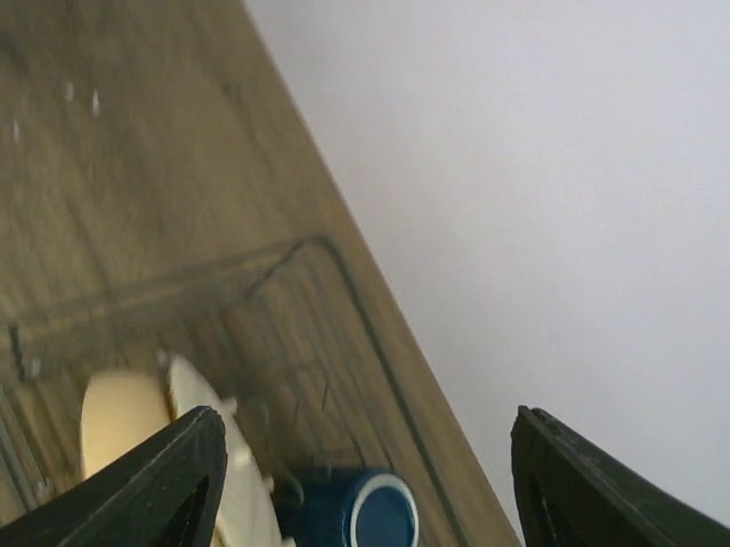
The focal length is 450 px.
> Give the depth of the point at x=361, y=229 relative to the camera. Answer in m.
0.569 m.
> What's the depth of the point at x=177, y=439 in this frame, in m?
0.075 m.
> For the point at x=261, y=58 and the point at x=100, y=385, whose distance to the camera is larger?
The point at x=261, y=58.
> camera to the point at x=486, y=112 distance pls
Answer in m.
0.422 m.
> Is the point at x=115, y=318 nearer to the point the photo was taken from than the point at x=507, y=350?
Yes.
